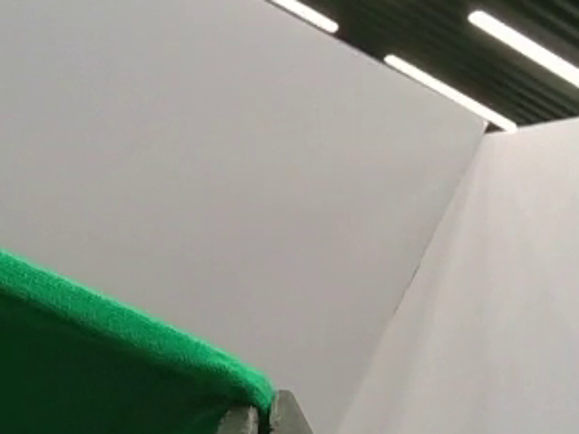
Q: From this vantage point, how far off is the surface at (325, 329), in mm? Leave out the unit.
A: 780
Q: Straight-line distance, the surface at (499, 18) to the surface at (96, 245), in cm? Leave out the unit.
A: 272.9
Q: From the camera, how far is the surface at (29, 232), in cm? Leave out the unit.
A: 74.2
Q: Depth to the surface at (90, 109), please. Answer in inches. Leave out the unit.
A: 29.4
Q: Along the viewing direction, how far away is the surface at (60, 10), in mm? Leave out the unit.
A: 743
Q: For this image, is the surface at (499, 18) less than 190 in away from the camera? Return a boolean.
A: True
